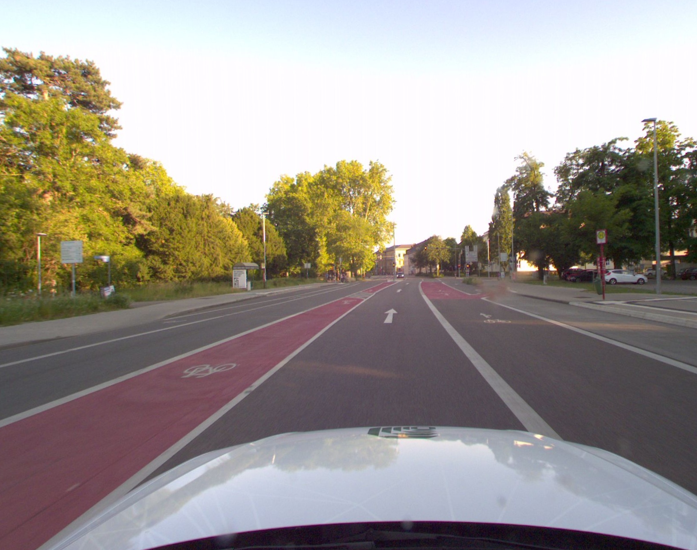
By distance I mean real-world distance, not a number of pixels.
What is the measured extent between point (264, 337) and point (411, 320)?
454 centimetres

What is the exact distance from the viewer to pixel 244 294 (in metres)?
35.0

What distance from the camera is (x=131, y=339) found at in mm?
11779

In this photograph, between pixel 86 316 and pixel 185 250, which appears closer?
pixel 86 316

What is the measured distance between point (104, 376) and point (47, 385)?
0.69 meters

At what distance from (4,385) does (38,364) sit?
1641mm

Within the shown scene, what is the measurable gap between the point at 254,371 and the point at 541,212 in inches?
2220

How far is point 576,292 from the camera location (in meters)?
22.8

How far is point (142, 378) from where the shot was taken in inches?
264

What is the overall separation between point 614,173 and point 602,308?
106 ft

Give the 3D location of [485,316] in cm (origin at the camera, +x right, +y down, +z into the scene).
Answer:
(459, 136, 1326)

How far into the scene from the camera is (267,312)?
1777cm

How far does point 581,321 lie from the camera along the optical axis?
36.9 ft

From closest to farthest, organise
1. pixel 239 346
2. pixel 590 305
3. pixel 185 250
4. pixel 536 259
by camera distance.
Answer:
pixel 239 346 → pixel 590 305 → pixel 536 259 → pixel 185 250

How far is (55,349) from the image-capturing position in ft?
35.0

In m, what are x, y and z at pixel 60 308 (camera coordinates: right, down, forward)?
(-12.20, 1.42, 19.59)

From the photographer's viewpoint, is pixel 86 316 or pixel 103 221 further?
pixel 103 221

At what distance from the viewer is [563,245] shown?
46.6 m

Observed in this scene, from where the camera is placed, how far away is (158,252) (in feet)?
227

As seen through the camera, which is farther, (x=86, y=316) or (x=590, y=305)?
(x=86, y=316)

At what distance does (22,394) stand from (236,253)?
244 ft

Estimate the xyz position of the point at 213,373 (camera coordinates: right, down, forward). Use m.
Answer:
(-1.99, 1.48, 6.61)

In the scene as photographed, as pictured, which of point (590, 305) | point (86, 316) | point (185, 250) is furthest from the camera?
point (185, 250)
